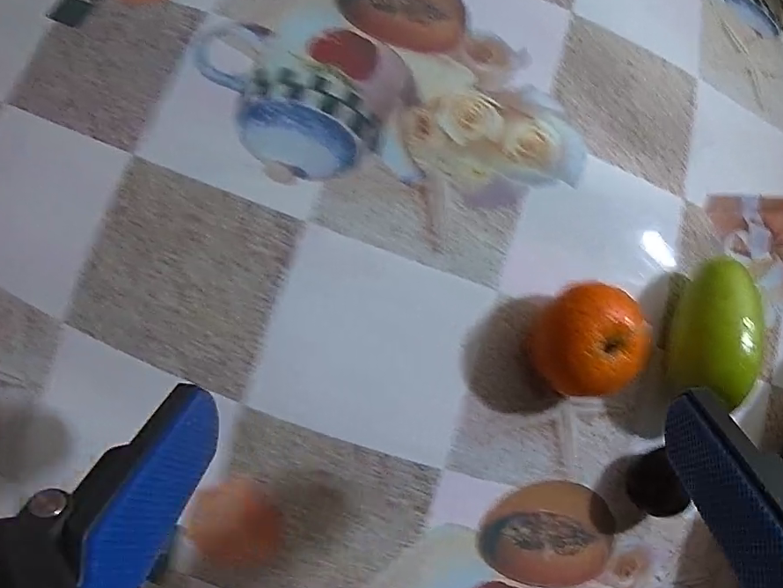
- will need to grip the smaller orange fruit at [591, 339], how wide is it
Tell me briefly.
- 3.7 centimetres
- What's the distance from my viewpoint to the smaller orange fruit at [591, 339]? Tell me briefly.
- Close to 15.2 centimetres.
- Based on this photo, what's the distance between the green fruit at [718, 323] and the smaller orange fruit at [591, 339]? Tell me briefly.
- Somewhere around 4.9 centimetres.
- Estimate depth: the green fruit at [718, 323]. Tell me briefly.
- The depth is 16.1 centimetres.
